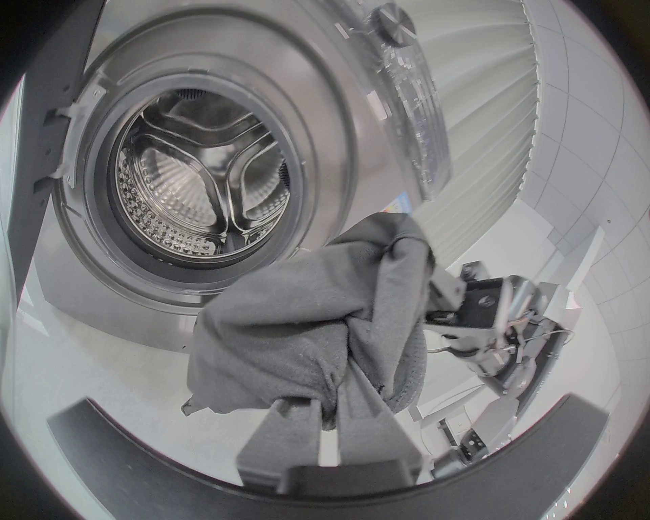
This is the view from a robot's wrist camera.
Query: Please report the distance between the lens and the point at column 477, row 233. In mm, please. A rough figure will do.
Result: 1708 millimeters
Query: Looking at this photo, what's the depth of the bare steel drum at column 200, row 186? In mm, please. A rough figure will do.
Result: 398 millimeters
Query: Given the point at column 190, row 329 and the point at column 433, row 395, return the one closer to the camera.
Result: the point at column 190, row 329
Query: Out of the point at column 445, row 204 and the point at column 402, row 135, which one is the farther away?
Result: the point at column 445, row 204
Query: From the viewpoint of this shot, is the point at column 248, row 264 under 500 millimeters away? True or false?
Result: true
